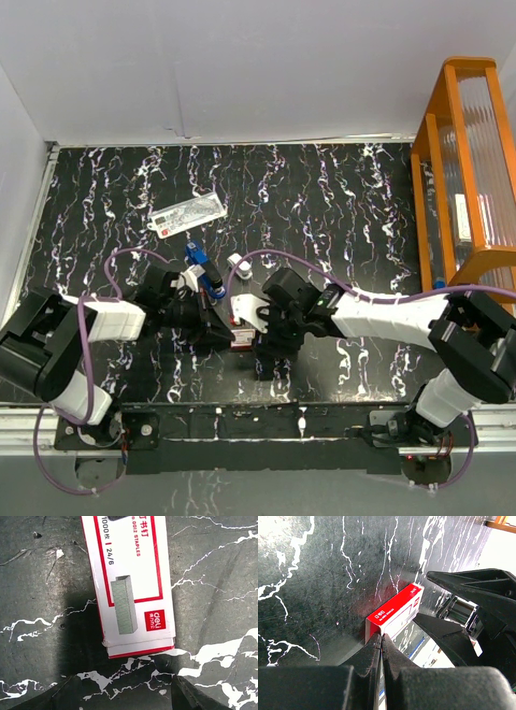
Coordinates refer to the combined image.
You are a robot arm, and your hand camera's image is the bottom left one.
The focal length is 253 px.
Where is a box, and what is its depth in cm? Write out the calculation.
Position in the image: (132, 584)
Endpoints: (94, 583), (169, 576)
Size in pixels = sqrt((169 - 94)^2 + (583 - 576)^2) = 75 px
True size ≈ 3.7 cm
Depth = focal length * true size / size in pixels = 253 * 3.7 / 75 = 12.5 cm
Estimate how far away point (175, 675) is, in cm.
14.4
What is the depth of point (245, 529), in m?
0.129
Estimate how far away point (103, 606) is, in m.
0.127
